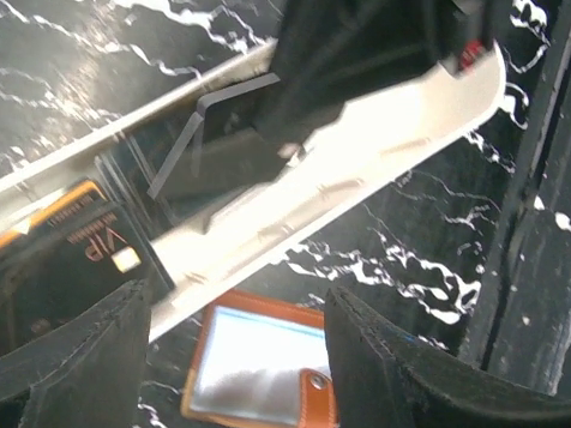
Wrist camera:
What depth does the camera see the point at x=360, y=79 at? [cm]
21.6 centimeters
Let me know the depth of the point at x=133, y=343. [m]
0.122 meters
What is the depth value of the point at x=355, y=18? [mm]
176 millimeters
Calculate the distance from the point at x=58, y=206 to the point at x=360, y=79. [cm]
15.8 centimeters
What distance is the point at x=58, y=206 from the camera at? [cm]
25.4 centimeters
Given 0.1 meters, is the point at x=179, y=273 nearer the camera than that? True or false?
False
